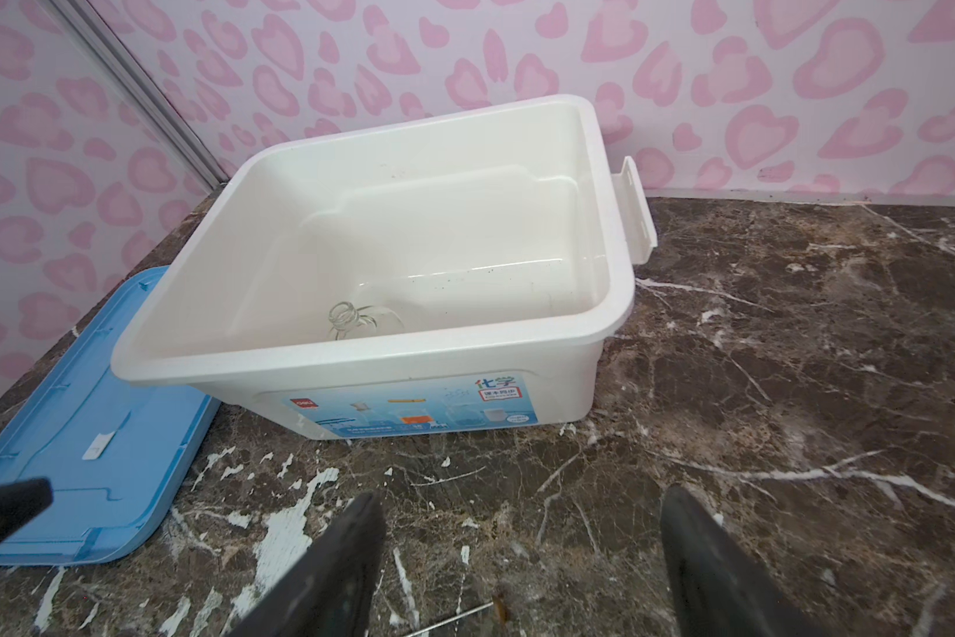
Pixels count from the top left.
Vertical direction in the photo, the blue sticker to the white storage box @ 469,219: up.
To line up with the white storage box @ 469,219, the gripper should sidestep left.
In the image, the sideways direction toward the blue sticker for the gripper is left.
